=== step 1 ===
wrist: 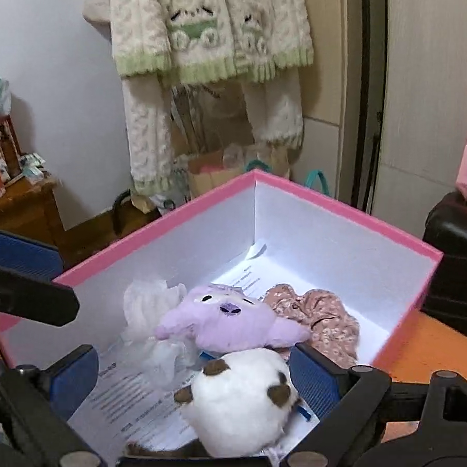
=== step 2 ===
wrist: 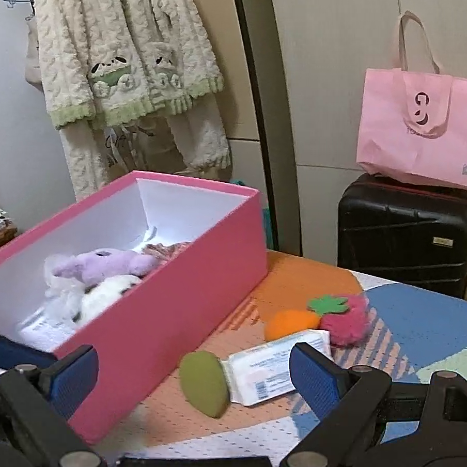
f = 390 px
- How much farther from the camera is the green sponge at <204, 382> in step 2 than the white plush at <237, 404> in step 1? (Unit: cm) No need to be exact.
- 8 centimeters
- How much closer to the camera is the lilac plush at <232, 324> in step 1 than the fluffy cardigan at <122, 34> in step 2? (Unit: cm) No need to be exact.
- 67 centimeters
